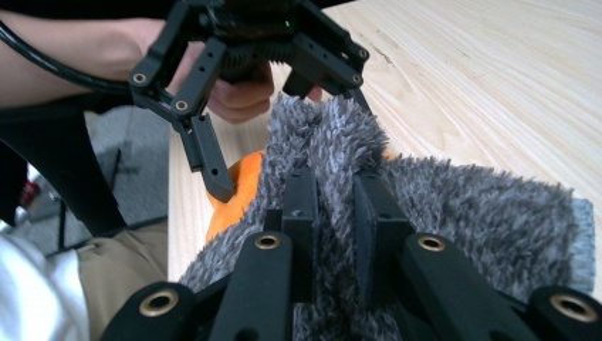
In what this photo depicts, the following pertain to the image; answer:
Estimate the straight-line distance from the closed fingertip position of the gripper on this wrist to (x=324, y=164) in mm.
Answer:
21

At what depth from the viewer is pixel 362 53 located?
0.21 metres

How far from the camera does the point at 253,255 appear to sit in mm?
62

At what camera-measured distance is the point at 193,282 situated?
85mm

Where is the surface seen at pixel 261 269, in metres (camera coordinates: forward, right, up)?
(0.059, -0.007, -0.019)

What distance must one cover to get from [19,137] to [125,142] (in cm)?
120.3

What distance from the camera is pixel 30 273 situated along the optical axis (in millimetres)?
274

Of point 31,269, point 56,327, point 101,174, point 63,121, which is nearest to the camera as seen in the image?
point 56,327

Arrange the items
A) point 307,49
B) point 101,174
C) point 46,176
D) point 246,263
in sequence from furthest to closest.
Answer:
point 101,174, point 46,176, point 307,49, point 246,263

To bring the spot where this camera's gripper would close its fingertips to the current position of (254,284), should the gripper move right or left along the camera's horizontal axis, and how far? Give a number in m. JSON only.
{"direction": "left", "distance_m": 0.017}

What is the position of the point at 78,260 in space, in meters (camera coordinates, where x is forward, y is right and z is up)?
(0.325, -0.236, -0.096)

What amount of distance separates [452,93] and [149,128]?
1469 mm

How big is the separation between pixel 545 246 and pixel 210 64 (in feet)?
0.52

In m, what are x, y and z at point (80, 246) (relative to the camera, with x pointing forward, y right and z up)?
(0.398, -0.286, -0.099)

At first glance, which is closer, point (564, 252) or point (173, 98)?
point (564, 252)

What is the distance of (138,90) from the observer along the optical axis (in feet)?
0.49

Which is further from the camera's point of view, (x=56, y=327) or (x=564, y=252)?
(x=56, y=327)

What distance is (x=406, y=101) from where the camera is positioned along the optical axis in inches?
12.32

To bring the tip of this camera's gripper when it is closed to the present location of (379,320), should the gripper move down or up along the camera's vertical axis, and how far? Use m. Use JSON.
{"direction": "down", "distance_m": 0.032}

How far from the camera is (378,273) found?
0.235ft

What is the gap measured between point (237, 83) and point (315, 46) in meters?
0.06

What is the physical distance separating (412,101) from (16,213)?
56.53 inches

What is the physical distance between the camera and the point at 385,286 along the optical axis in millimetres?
73

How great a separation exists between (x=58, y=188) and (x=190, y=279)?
0.45 m

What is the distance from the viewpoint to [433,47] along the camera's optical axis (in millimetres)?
377

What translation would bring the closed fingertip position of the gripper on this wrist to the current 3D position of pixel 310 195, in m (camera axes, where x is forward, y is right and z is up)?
(-0.031, -0.006, 0.000)

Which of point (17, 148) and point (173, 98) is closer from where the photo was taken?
point (173, 98)
